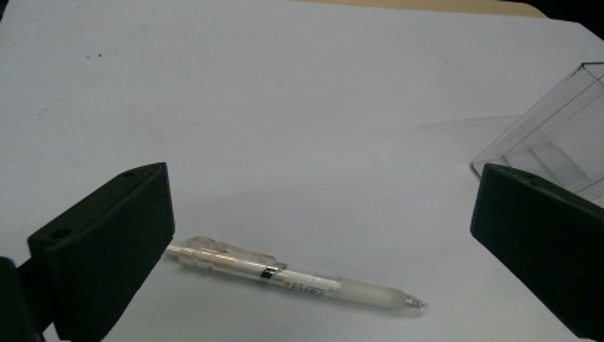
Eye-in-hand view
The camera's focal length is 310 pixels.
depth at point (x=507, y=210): 8.2 centimetres
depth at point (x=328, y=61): 30.2 centimetres
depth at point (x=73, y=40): 23.7 centimetres
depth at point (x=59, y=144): 18.5 centimetres
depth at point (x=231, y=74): 25.9 centimetres
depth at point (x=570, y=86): 18.9 centimetres
